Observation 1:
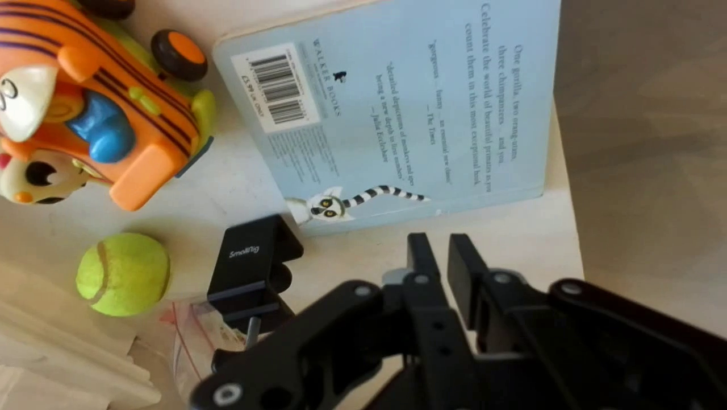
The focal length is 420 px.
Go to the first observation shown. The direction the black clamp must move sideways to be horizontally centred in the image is right.
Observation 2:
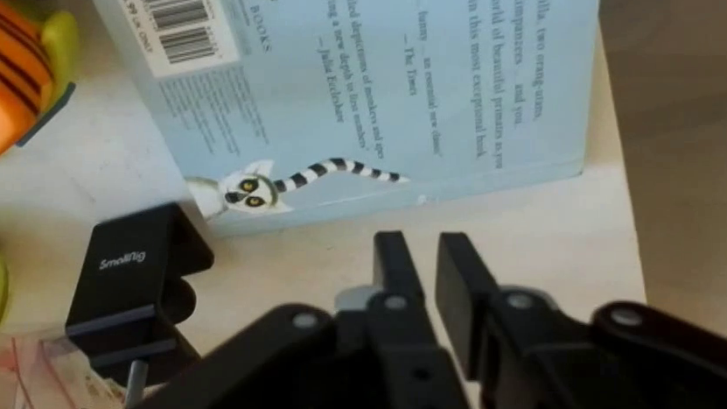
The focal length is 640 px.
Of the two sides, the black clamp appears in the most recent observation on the left.
